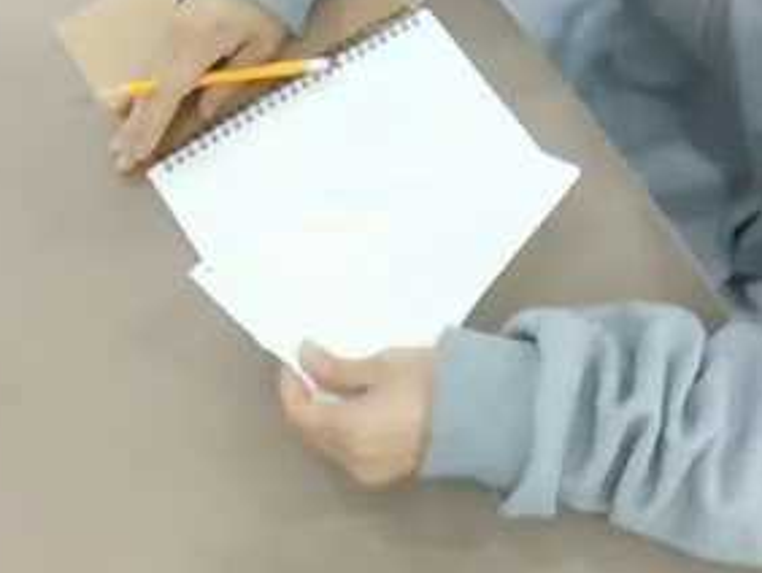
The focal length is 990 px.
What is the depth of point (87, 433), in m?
0.560
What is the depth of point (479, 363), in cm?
48.5
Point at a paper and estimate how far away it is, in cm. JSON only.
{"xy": [355, 209], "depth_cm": 58.1}
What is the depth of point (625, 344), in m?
0.492
